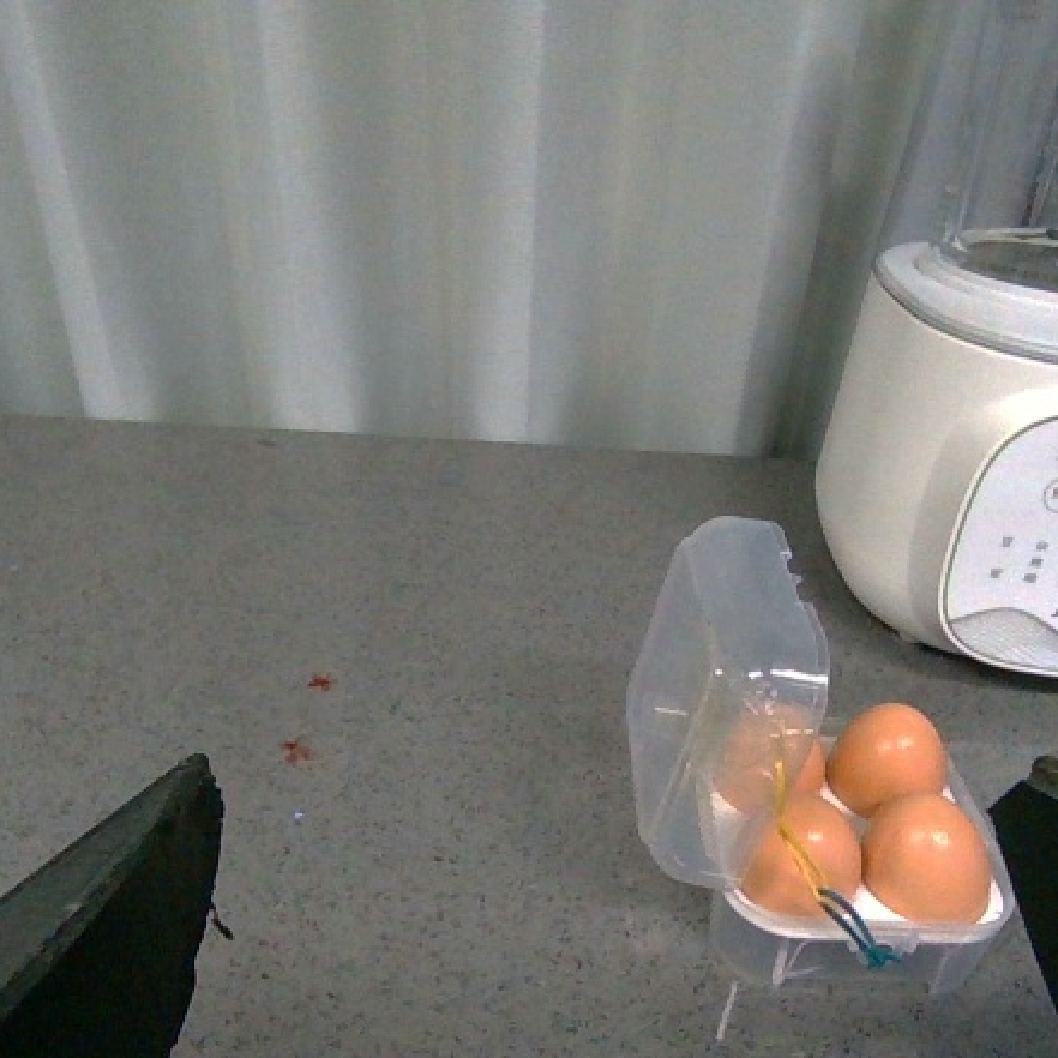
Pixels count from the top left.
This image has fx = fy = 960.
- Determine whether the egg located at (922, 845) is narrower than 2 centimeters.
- No.
